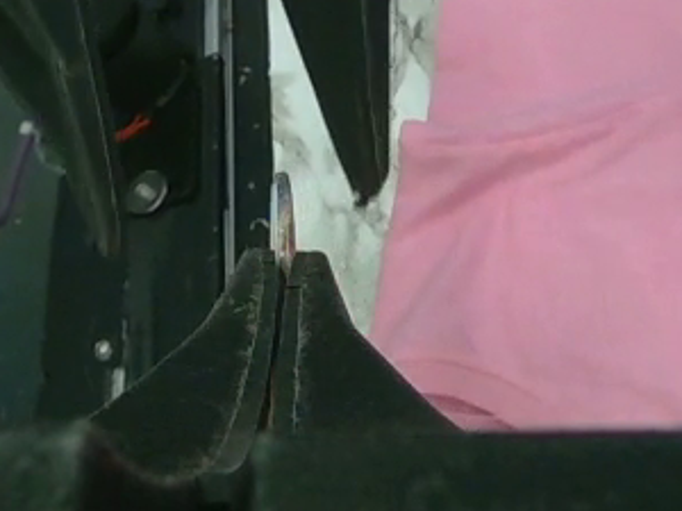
Prompt: Camera-to-spot at <505, 10> range?
Response: Around 19.8 inches.

Prompt: Check whether the spot at <187, 130> lies at a greater depth than the spot at <489, 312>.
Response: Yes.

Prompt: Is the spot at <44, 403> farther from the camera than the spot at <317, 409>, or is it the other way around?
Response: The spot at <44, 403>.

Prompt: Tell me the distance between the spot at <44, 403> and the spot at <517, 82>.
Response: Around 13.1 inches.

